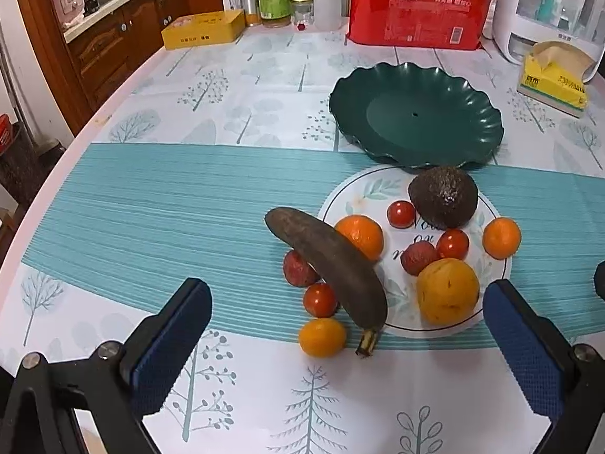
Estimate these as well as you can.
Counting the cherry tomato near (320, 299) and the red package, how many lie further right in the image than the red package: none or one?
none
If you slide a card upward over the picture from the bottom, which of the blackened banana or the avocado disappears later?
the avocado
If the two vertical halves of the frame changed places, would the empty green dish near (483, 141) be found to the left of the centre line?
yes
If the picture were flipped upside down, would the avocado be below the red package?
no
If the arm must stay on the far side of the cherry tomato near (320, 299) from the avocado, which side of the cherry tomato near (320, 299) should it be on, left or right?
left
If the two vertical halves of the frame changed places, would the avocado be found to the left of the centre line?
yes
